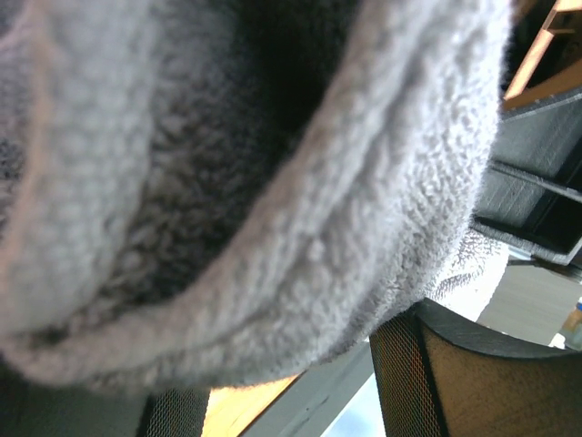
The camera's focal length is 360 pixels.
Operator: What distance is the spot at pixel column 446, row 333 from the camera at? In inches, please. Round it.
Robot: 3 inches
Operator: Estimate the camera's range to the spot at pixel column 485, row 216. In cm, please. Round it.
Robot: 14 centimetres
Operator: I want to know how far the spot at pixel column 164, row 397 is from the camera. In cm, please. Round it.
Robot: 8 centimetres
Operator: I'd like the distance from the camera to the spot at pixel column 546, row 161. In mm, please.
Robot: 129 millimetres
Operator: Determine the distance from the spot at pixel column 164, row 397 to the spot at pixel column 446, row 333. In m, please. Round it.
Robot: 0.06 metres
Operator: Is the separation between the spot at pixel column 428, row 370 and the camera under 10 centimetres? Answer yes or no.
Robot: Yes
